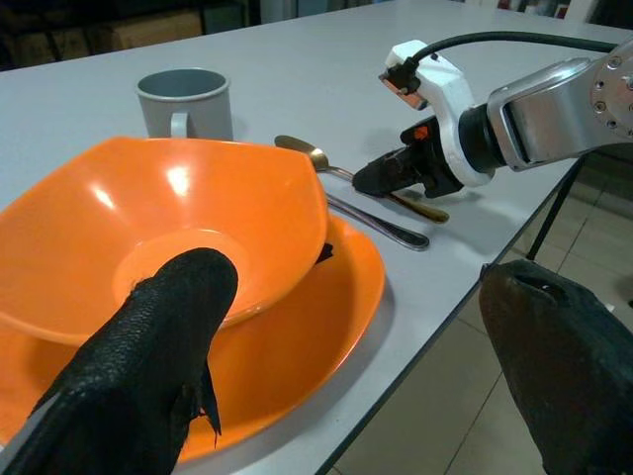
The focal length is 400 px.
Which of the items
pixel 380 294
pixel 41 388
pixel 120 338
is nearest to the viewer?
pixel 120 338

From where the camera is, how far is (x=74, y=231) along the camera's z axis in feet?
0.81

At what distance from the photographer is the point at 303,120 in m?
0.47

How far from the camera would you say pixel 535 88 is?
0.768ft

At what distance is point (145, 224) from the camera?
275mm

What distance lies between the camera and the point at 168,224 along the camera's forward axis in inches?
11.11

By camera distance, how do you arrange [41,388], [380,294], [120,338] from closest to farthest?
[120,338]
[41,388]
[380,294]

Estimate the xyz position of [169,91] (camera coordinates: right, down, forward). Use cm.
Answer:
(-14.5, -13.9, 38.8)

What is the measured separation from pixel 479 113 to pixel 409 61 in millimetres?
57

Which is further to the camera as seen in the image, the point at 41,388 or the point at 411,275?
the point at 411,275

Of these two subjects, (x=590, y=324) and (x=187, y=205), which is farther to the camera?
(x=187, y=205)

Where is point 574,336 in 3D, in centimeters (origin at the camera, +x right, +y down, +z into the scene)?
(4.3, 1.7, 6.8)

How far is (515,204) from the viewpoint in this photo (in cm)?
36.4

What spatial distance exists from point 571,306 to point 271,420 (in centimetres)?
16.0

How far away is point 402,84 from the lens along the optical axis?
277mm

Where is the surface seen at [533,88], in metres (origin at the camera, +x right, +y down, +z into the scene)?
(0.125, -0.086, 0.235)

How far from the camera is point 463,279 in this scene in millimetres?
293

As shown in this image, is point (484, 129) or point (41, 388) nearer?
point (41, 388)

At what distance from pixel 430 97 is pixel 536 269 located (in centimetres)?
21.3

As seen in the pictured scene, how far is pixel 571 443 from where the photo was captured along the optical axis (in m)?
0.07

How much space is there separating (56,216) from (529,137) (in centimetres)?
29.1

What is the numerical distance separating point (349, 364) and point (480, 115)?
0.585ft

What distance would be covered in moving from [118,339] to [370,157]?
379mm
